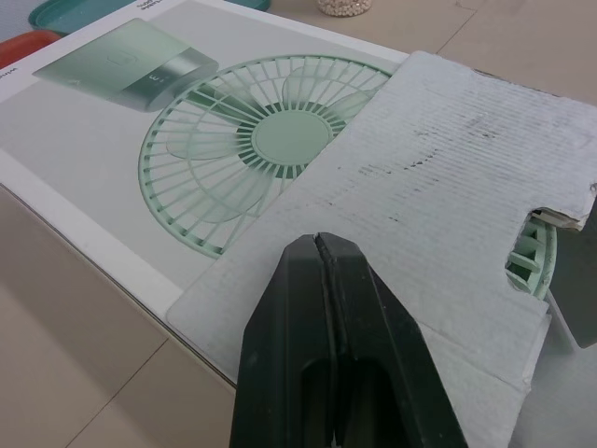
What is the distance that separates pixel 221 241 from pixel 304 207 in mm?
28

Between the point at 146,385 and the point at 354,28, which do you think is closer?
the point at 146,385

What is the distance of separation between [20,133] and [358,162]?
0.14m

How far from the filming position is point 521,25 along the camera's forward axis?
33.8 centimetres

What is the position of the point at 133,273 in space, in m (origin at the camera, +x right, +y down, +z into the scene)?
(-0.048, 0.014, 0.107)

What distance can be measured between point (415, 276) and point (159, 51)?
0.533 feet

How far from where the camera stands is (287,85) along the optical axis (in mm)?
158

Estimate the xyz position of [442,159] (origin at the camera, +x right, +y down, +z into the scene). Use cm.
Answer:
(4.9, -2.3, 12.6)

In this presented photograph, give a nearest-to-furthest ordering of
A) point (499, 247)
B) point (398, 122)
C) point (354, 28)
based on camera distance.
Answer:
point (499, 247), point (398, 122), point (354, 28)

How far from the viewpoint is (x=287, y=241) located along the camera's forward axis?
0.11 meters

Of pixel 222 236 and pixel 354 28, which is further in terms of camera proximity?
pixel 354 28

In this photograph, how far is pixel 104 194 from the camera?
126mm

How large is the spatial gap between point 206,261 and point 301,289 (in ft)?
0.15

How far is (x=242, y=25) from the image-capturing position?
0.19m

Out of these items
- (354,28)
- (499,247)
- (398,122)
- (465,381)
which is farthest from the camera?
(354,28)

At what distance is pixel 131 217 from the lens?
11.9 cm

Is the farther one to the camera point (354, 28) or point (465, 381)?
point (354, 28)

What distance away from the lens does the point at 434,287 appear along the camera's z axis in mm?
98

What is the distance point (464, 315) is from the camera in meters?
0.09

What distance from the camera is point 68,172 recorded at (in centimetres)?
13.4

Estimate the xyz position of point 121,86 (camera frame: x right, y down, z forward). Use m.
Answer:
(-0.080, -0.062, 0.164)

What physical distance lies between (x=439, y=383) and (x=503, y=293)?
47 mm

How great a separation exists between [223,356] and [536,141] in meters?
0.12
